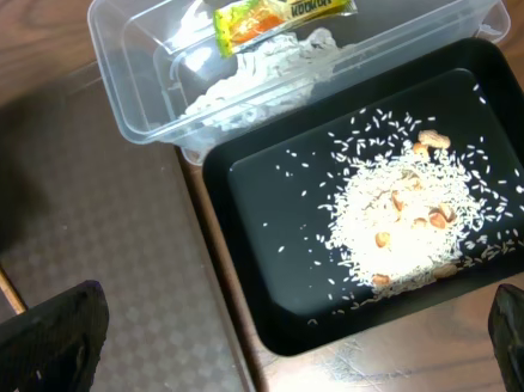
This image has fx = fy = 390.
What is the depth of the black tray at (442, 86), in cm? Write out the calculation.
Real size ≈ 20.0 cm
Edge pixels: (352, 87), (434, 304)
Apparent size = √((434 - 352)² + (304 - 87)²) = 232 px
Distance from the camera = focal length · real size / apparent size = 390 · 20.0 / 232 = 33.6 cm
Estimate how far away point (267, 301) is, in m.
0.35
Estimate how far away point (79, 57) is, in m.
0.42
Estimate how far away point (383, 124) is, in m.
0.36
